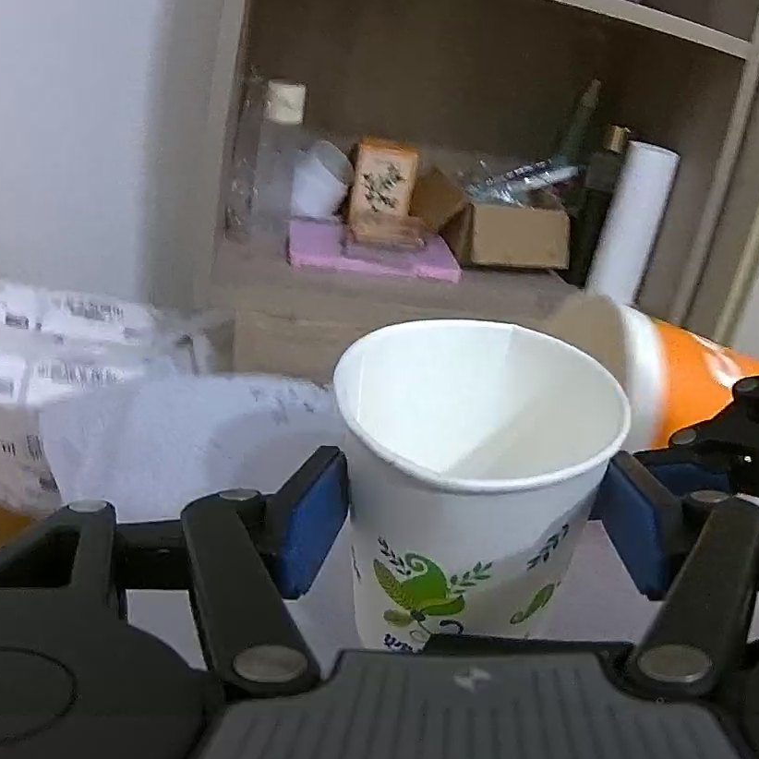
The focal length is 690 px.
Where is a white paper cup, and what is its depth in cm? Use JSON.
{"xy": [482, 431], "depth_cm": 17.3}
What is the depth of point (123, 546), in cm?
8.9
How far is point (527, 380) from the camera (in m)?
0.170
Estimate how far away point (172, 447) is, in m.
0.253
